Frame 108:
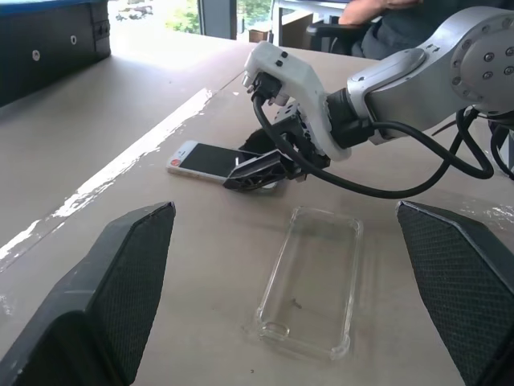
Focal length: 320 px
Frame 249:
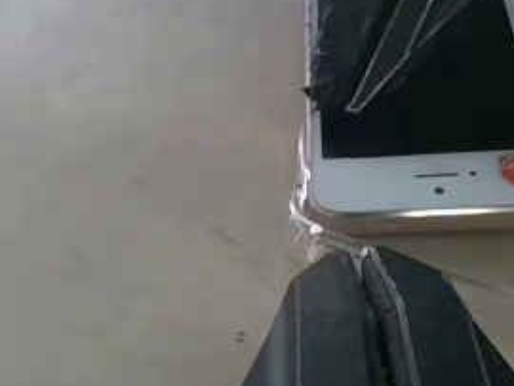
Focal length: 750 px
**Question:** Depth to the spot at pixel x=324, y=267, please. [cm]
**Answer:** Around 8.8 cm

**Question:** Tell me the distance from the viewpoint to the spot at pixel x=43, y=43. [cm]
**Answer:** Around 21.5 cm

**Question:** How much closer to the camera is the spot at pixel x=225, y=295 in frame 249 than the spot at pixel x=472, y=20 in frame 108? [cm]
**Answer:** 4.3 cm

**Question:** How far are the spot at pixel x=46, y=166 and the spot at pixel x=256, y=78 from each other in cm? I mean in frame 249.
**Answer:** Around 6.0 cm

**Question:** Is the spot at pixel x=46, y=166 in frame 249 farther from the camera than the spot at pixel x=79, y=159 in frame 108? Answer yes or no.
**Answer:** No

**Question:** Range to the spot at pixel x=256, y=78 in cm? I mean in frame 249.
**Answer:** Around 20.4 cm

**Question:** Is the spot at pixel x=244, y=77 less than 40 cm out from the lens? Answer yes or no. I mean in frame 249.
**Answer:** Yes

